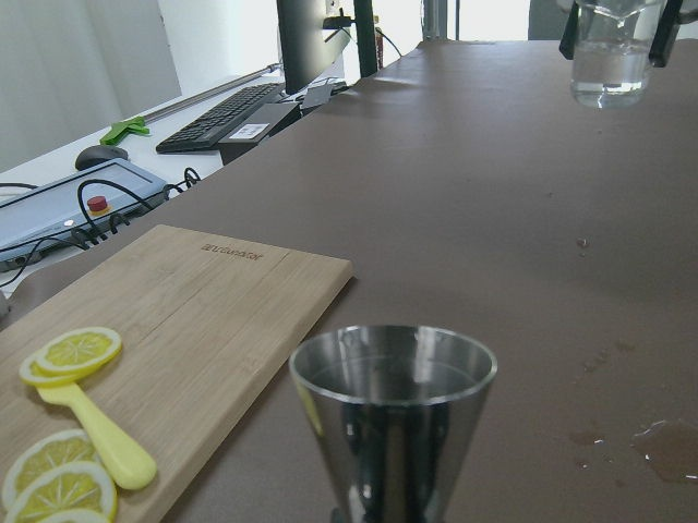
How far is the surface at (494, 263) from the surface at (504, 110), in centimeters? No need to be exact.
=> 44 cm.
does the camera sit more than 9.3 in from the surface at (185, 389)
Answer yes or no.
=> Yes.
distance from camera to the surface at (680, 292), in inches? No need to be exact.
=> 16 in.
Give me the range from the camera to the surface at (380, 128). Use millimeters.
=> 802 mm.
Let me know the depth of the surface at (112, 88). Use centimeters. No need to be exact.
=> 246 cm.
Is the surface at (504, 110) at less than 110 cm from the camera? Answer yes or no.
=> Yes.
